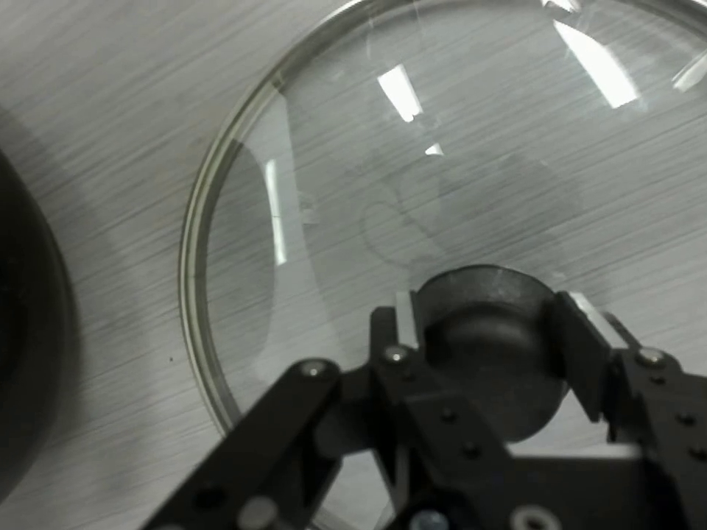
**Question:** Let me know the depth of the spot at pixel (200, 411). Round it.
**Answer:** The spot at pixel (200, 411) sits about 26 cm away.

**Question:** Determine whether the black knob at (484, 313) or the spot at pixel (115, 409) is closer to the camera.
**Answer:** Going with the black knob at (484, 313).

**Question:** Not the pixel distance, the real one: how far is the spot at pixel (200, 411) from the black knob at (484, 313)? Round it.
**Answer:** Estimated: 17 cm.

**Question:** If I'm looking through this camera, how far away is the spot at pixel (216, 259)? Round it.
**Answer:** 24 cm or so.

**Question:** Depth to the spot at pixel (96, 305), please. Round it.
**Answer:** The spot at pixel (96, 305) sits about 26 cm away.

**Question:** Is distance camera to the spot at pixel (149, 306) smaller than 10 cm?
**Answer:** no

